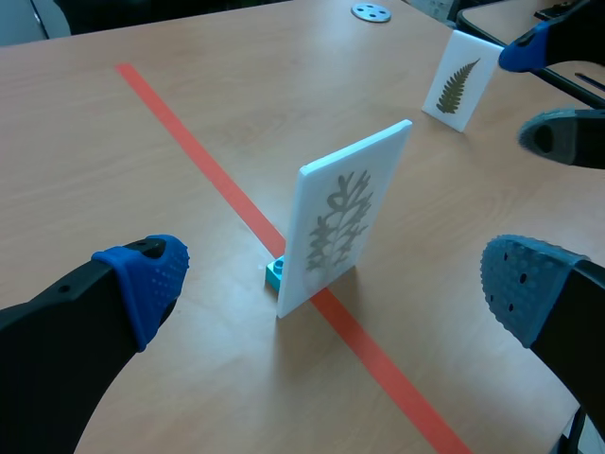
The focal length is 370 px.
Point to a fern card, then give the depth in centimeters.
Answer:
[458, 84], 46.0 centimeters

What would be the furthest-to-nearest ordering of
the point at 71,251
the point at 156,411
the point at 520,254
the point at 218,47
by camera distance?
the point at 218,47 > the point at 71,251 > the point at 156,411 > the point at 520,254

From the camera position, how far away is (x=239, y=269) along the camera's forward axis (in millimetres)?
310

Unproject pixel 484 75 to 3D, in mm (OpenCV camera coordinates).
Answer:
(214, -191, 441)

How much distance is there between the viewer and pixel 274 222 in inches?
13.48

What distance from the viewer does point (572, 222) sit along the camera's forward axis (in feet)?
1.301

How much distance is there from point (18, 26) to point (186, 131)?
0.805 m

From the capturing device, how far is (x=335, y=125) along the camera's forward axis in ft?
1.420

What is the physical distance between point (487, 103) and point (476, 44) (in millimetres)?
112

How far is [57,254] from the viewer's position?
29.5 centimetres

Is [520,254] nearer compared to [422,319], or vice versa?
[520,254]

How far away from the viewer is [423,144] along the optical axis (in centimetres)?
43.9

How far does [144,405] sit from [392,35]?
0.607 m

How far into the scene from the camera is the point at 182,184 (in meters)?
0.354

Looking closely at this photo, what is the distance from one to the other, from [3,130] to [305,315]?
350 millimetres

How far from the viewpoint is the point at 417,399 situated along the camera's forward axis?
0.875ft

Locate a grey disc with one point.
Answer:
[371, 12]

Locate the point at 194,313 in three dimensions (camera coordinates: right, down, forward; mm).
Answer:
(-85, 60, 282)

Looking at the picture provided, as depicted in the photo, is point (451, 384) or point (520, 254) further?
point (451, 384)
